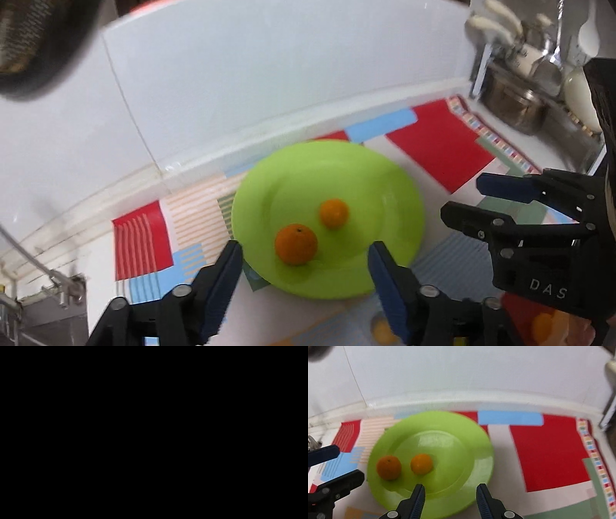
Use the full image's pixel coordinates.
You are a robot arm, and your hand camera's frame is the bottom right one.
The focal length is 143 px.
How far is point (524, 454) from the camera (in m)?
0.239
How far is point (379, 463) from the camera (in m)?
0.202
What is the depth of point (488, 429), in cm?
28.1
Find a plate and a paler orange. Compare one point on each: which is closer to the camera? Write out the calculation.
Plate: pixel (479, 437), depth ≈ 24.7 cm
Paler orange: pixel (421, 464), depth ≈ 20.7 cm
Depths: 20.7 < 24.7
Closer to the camera: paler orange
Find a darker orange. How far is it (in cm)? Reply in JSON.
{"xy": [388, 467], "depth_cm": 19.9}
